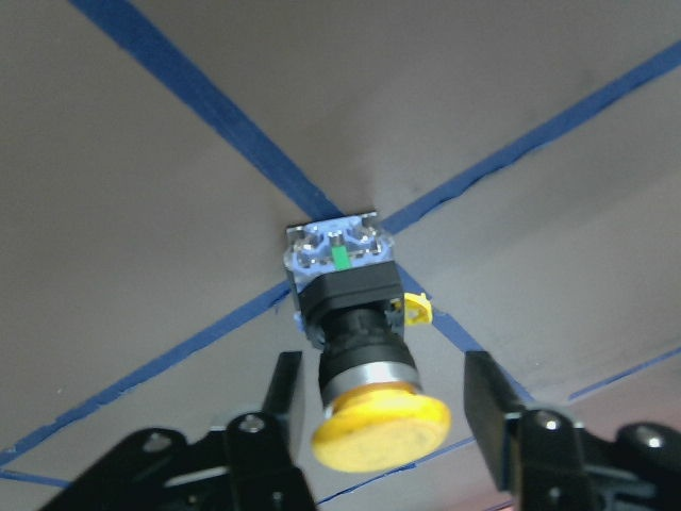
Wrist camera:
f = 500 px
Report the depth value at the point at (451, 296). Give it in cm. 22.4 cm.
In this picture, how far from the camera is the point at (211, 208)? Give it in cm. Depth: 16.0 cm.
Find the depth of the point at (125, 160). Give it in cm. The depth is 14.1 cm.
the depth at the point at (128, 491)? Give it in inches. I'd say 3.5 in.
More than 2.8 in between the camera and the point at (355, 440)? yep
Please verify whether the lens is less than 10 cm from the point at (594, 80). nope
